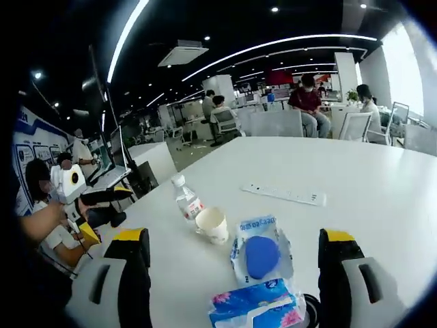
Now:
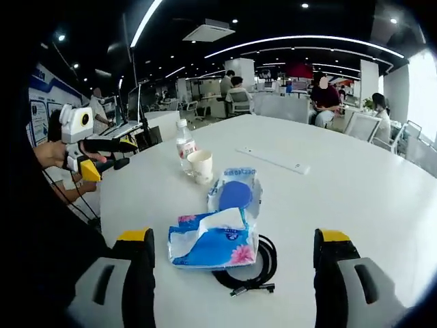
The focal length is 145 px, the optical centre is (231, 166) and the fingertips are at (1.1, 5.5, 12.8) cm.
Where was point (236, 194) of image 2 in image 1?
[262, 253]
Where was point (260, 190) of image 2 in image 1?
[287, 242]
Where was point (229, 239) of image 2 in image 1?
[275, 311]
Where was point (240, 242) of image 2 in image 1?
[287, 310]
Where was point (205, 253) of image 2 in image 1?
out of view
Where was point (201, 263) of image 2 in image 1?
out of view
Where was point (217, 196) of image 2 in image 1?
[242, 259]
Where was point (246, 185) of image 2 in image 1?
[269, 239]
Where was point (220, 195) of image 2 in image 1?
[245, 257]
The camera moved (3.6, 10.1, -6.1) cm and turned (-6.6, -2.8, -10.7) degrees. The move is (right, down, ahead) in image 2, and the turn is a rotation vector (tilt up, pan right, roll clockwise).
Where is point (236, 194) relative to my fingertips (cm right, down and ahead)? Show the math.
Same point in image 1: (262, 253)
Lens distortion: too large to triangulate
Depth by eye ≈ 34.8 cm
Right of the camera = (x - centre x) · depth / focal length = (236 - 231) · 34.8 / 145 = 1.2 cm
Down from the camera = (y - centre y) · depth / focal length = (194 - 166) · 34.8 / 145 = 6.7 cm
Offset = (right, down, depth) - fingertips = (1.2, 6.7, 34.8) - (1.1, 5.5, 12.8) = (0.1, 1.2, 22.0) cm
Is that point where the fingertips would close? no
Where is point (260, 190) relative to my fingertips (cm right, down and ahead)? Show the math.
Same point in image 1: (287, 242)
Lens distortion: too large to triangulate
Depth by eye ≈ 34.4 cm
Right of the camera ≈ 7.1 cm
Down from the camera ≈ 5.8 cm
Offset = (right, down, depth) - fingertips = (7.1, 5.8, 34.4) - (1.1, 5.5, 12.8) = (6.0, 0.3, 21.6) cm
Is that point where the fingertips would close? no
